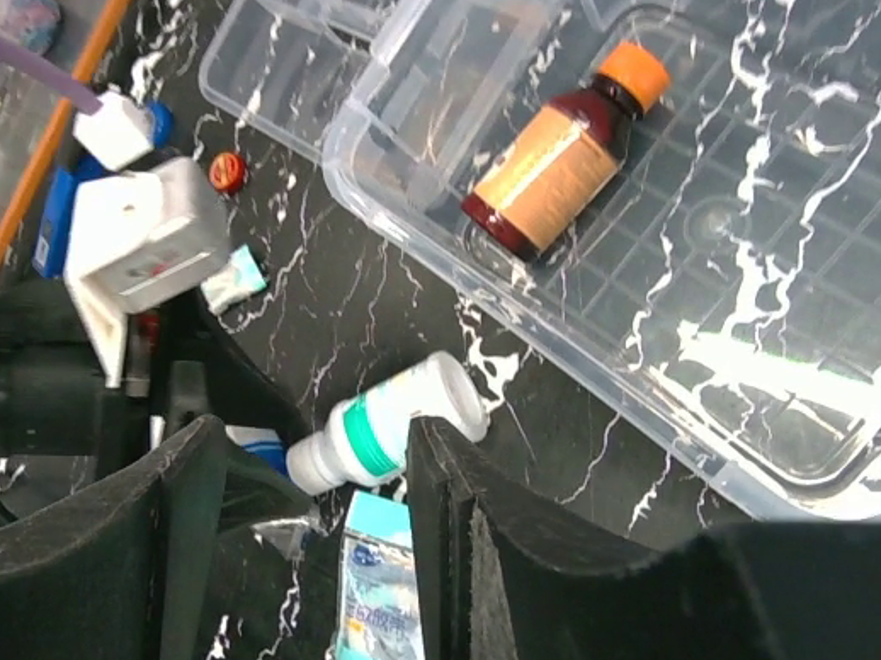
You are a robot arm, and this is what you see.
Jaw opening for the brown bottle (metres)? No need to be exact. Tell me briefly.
Looks like 0.04 meters.
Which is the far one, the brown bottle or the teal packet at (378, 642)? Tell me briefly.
Farther: the teal packet
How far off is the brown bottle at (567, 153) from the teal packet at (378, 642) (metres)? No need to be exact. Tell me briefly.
It's about 0.24 meters.
